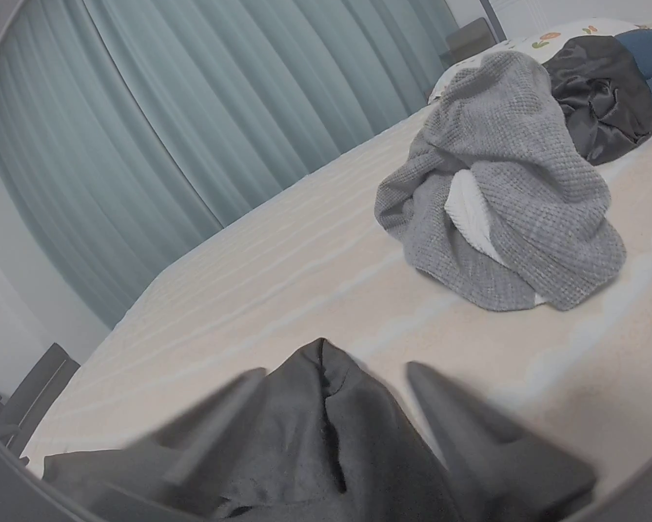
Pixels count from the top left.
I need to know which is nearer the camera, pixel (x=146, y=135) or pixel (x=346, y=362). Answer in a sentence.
Pretty sure it's pixel (x=346, y=362).
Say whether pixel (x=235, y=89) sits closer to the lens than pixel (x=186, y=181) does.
yes
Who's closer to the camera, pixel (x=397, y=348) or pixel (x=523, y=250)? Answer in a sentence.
Pretty sure it's pixel (x=523, y=250).
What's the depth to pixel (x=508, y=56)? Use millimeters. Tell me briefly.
Approximately 121 mm.
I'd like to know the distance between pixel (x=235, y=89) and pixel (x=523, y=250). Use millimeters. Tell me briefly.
Close to 1378 mm.
